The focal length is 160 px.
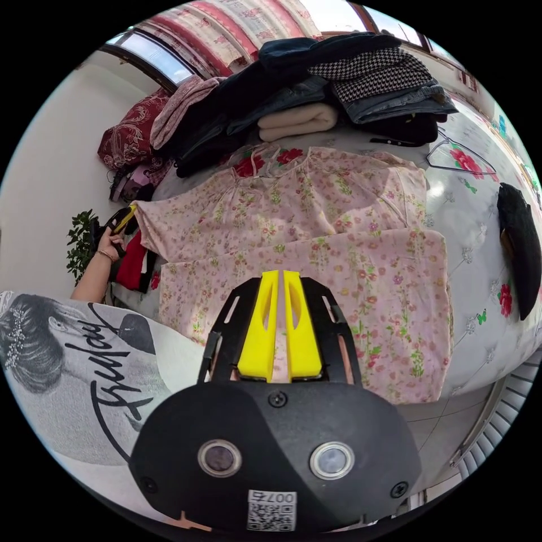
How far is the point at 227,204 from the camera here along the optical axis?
0.416 m

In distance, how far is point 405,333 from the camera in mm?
190

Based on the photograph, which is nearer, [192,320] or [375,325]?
[375,325]

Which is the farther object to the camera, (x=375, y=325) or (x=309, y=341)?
(x=375, y=325)

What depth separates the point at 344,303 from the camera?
0.812ft

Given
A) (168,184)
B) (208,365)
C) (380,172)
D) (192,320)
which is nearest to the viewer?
(208,365)

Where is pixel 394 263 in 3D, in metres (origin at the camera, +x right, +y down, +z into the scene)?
(0.206, -0.021, 0.223)

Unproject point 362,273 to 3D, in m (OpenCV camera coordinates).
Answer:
(0.152, -0.005, 0.244)

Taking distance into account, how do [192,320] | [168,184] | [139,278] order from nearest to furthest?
1. [192,320]
2. [139,278]
3. [168,184]

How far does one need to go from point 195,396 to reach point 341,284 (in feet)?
0.855

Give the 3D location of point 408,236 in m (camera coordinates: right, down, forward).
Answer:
(0.247, -0.072, 0.221)

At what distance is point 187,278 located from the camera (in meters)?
0.426

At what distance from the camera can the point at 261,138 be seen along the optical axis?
1.394 ft

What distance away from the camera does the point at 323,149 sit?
1.144ft

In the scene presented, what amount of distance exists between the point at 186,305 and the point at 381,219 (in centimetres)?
51.6

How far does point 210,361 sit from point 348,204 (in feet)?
1.114

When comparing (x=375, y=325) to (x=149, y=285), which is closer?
(x=375, y=325)

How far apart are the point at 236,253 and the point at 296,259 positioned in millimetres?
147

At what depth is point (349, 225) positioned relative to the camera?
0.273 meters

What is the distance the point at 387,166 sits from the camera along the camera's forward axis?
0.267 metres

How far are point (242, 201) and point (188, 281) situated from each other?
27.0cm

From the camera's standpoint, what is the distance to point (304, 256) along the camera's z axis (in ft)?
0.973

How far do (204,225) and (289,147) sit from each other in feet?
1.197
